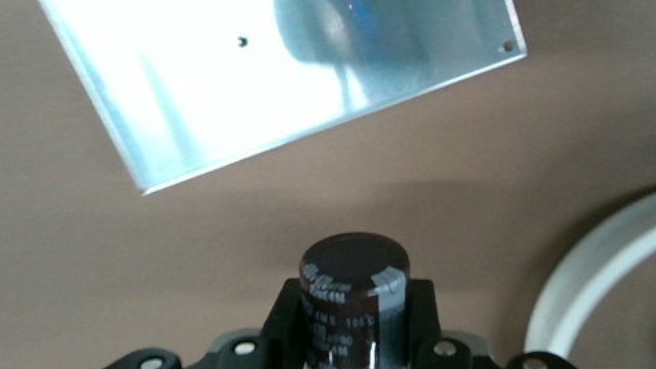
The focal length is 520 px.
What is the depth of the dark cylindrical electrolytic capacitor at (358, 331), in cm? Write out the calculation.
Actual size ≈ 2.5 cm
Edge pixels: (308, 331), (404, 331)
Apparent size = 404 - 308 = 96 px
Distance = focal length × actual size / apparent size = 520 × 2.5 / 96 = 13.5 cm
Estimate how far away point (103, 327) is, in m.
0.221
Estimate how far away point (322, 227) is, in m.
0.211
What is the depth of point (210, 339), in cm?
22.4
